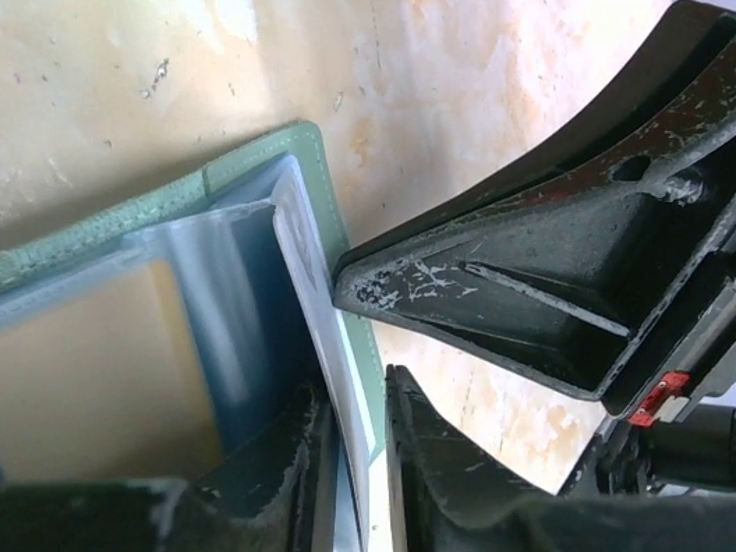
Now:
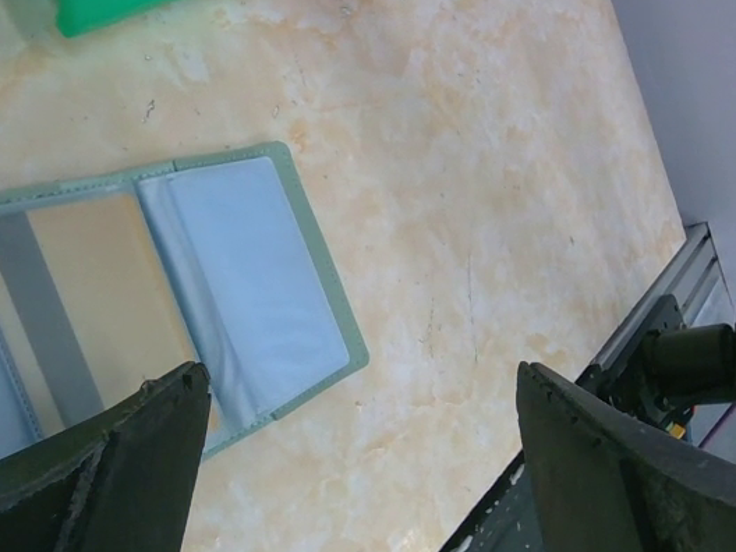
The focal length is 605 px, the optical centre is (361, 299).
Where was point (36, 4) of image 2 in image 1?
out of view
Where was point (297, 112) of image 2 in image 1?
[364, 105]
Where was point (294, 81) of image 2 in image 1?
[367, 58]
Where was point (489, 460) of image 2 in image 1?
out of view
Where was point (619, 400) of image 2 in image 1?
[615, 479]
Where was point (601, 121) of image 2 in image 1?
hidden
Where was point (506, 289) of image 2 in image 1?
hidden
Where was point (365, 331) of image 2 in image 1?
hidden
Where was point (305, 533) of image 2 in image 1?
out of view
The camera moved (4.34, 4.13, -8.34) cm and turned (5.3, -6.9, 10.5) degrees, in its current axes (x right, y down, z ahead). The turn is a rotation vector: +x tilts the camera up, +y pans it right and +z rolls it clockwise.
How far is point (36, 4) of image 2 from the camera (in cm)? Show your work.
Match in image 1: out of view, so can't triangulate
Depth by eye ≈ 19.8 cm
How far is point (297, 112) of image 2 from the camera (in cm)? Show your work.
Match in image 1: (364, 105)
Lens distortion: small
With the camera's turn undone = (364, 105) rotated by (-5.3, 6.9, -10.5) degrees = (406, 160)
Shift in x = 406 - 297 = 109 px
Pixels from centre = 406 - 361 = 45 px
Depth = (focal length × move right - pixels from centre × move ahead) / shift = (605 × 4.34 - 45 × (-8.34)) / 109 = (2625.7 - (-375.3)) / 109 = 3001 / 109 = 27.5 cm
